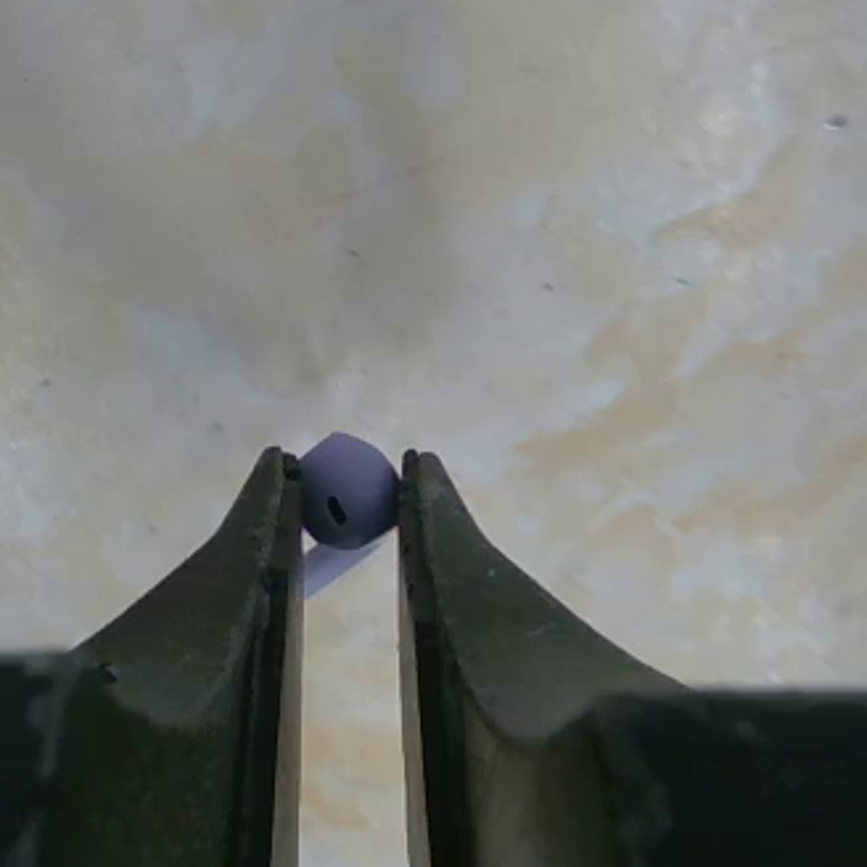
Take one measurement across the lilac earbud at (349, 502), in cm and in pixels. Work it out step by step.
Real size ≈ 1.6 cm
Edge pixels: (346, 434), (352, 547)
Size in pixels = √((352 - 346)² + (547 - 434)²) = 113 px
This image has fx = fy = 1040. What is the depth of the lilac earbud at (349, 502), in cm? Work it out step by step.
Depth = focal length · real size / size in pixels = 1040 · 1.6 / 113 = 14.7 cm
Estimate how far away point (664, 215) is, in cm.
16.7
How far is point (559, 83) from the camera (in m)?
0.156
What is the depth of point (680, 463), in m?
0.188
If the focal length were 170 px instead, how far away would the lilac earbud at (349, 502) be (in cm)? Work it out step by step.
Depth = focal length · real size / size in pixels = 170 · 1.6 / 113 = 2.4 cm
